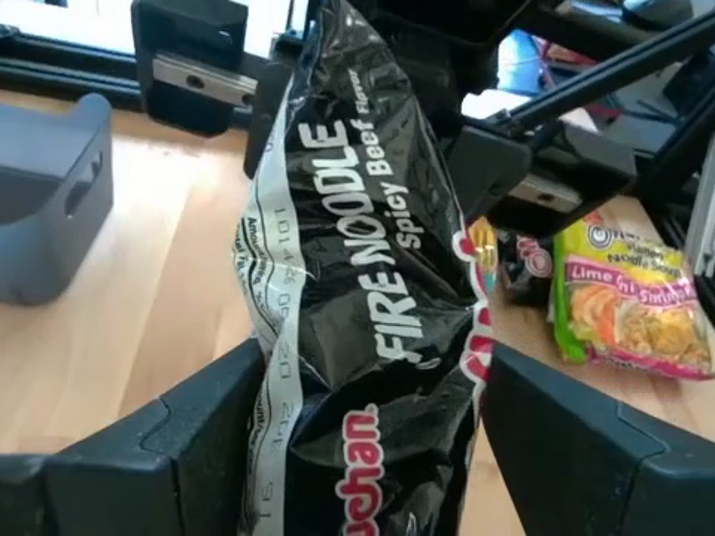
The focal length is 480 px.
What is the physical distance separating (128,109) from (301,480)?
0.460 meters

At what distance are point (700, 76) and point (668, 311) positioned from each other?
274mm

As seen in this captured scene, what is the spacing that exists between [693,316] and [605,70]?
22.3cm

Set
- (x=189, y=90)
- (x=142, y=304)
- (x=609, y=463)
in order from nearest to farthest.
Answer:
1. (x=609, y=463)
2. (x=189, y=90)
3. (x=142, y=304)

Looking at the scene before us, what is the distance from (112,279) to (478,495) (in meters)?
0.281

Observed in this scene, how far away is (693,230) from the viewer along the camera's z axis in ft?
1.626

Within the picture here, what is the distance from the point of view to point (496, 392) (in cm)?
9.5

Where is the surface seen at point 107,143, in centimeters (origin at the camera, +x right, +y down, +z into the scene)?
(-17.5, -8.7, 32.7)

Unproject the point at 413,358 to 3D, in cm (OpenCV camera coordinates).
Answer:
(0.9, 1.5, 8.1)

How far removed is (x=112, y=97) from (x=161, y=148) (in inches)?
2.82

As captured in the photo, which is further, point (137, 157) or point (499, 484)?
point (137, 157)

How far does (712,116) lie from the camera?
0.474 m

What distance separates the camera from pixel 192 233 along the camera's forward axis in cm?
37.1

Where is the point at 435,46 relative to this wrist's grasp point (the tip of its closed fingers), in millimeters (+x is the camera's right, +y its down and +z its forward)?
(24, -95, 55)

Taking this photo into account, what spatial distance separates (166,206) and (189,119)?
0.215 meters

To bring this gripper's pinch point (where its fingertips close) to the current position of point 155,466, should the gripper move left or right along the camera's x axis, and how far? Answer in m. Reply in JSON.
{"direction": "left", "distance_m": 0.025}

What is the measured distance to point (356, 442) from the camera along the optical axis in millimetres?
75

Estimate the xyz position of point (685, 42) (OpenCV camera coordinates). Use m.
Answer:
(0.269, -0.186, 0.415)

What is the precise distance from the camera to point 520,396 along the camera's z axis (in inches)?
3.41

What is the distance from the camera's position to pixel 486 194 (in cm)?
17.2

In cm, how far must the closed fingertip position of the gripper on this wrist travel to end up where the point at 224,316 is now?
24.2

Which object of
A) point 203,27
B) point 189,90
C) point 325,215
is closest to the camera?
point 325,215

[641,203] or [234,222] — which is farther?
[641,203]

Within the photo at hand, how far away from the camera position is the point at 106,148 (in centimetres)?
32.5

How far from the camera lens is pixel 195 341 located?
1.030ft

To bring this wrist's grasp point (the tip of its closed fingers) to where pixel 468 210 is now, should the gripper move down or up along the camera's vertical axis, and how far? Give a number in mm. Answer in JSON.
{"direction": "up", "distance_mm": 41}
